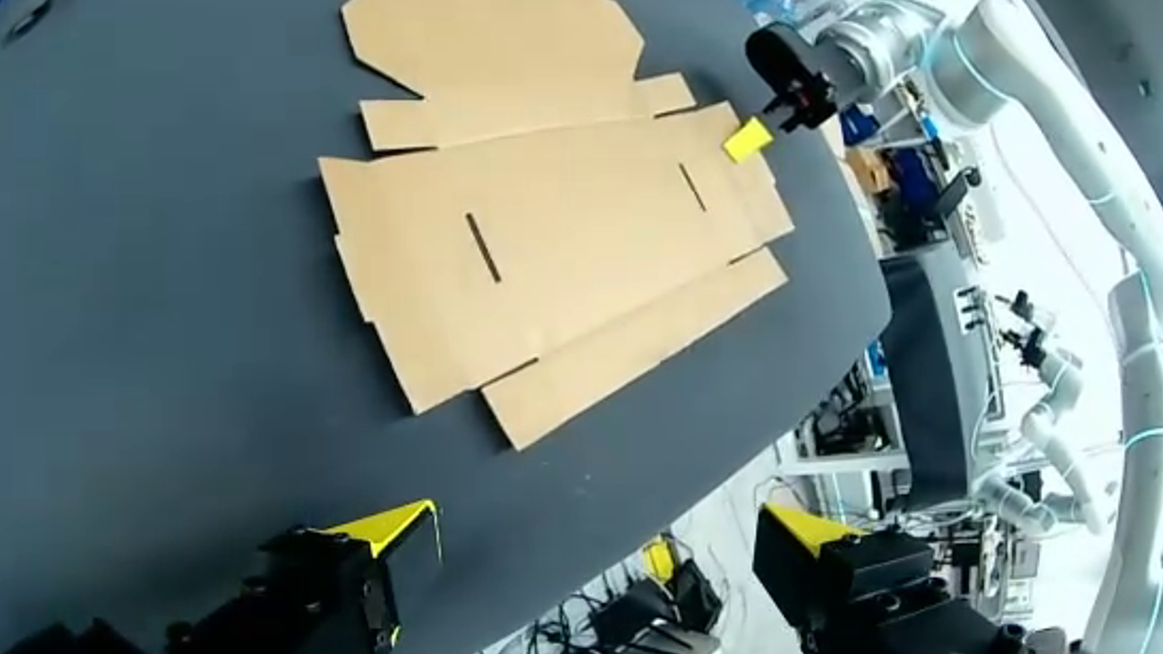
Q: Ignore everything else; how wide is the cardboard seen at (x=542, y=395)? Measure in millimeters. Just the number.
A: 37
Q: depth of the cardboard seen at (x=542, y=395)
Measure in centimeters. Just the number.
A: 24
